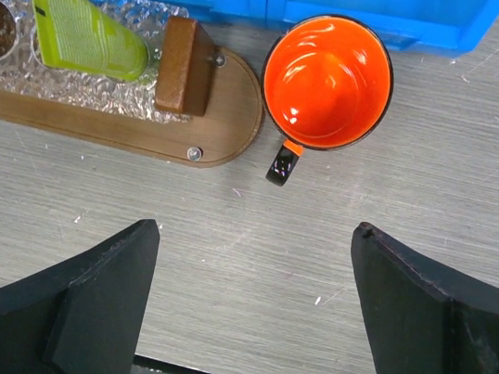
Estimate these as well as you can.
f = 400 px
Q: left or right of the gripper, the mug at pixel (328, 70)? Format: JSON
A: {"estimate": "right"}
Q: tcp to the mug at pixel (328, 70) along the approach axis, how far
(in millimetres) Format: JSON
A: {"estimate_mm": 169}
